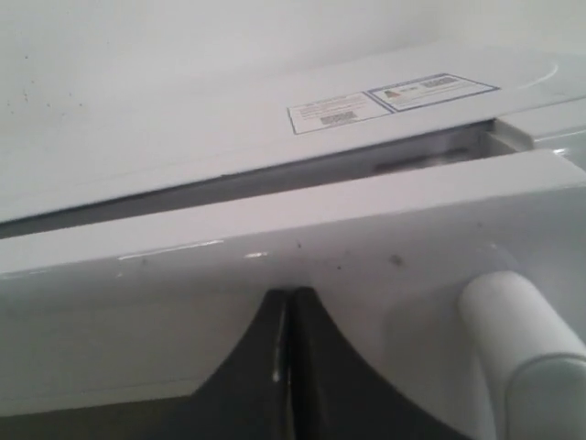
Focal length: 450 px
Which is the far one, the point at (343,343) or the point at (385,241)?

the point at (385,241)

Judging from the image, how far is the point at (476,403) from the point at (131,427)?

10.3 cm

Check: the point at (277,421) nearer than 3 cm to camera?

no

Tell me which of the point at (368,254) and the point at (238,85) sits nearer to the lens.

the point at (368,254)

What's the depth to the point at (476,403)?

12.8 cm

